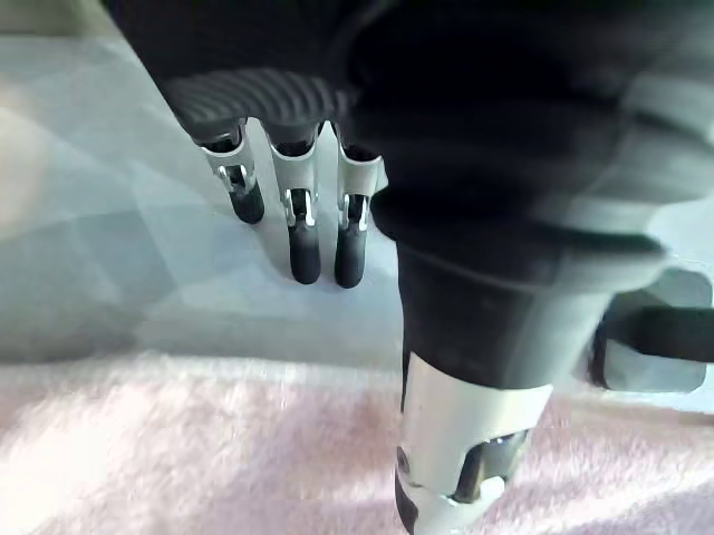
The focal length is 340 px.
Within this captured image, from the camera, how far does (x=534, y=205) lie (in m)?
0.043

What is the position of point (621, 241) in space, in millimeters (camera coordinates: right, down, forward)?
(35, -5, 45)

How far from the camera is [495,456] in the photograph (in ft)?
0.219

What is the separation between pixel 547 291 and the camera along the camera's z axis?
47 mm

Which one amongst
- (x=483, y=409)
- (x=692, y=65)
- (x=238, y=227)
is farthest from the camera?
(x=238, y=227)

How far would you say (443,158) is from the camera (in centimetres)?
4.5

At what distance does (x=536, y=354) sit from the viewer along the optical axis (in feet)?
0.177

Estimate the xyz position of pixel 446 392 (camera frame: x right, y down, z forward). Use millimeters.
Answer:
(15, 22, 63)

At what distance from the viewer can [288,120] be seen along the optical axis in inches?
3.22

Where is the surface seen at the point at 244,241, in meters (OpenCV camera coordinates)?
(-0.053, -0.016, 0.147)

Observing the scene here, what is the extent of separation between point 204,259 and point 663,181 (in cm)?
14.5

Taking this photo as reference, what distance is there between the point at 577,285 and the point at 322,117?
2.46 inches

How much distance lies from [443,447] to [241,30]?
0.082 metres

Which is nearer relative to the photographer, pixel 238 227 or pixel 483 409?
pixel 483 409

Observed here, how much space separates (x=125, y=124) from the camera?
0.152m

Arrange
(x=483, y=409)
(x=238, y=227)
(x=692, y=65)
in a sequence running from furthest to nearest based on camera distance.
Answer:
(x=238, y=227) → (x=483, y=409) → (x=692, y=65)

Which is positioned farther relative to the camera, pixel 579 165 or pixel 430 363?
pixel 430 363

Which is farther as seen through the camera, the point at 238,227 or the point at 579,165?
the point at 238,227

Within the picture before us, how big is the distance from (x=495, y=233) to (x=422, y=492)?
6.5 cm

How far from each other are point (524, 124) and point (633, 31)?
1.8 cm

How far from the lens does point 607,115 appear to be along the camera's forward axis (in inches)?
1.48

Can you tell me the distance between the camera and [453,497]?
0.239ft

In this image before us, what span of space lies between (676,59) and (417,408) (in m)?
0.067
